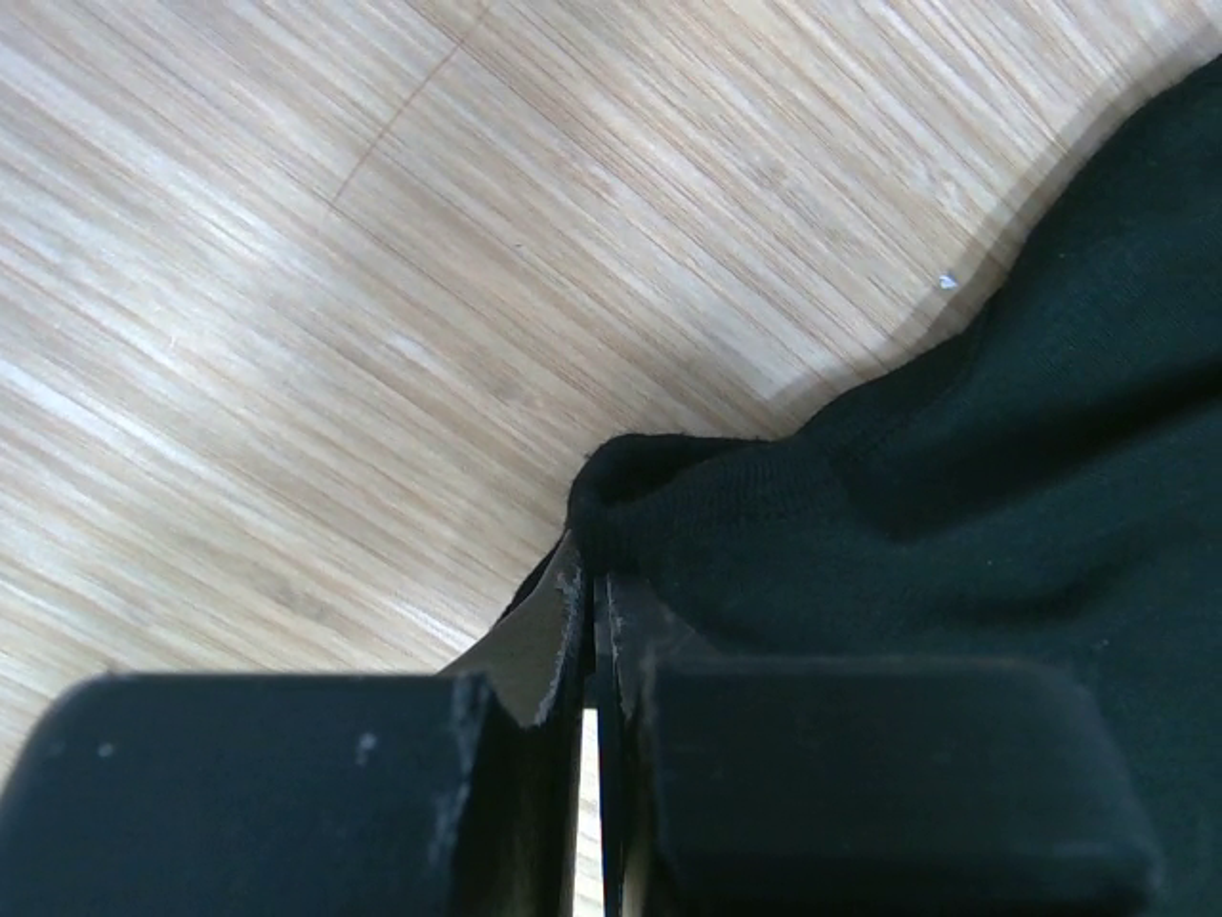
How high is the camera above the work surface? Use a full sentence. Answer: The camera is 0.160 m above the work surface.
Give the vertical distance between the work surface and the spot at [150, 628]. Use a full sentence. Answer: Measured up from the work surface, the spot at [150, 628] is at 0.000 m.
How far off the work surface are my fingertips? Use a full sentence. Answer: The fingertips are 0.024 m off the work surface.
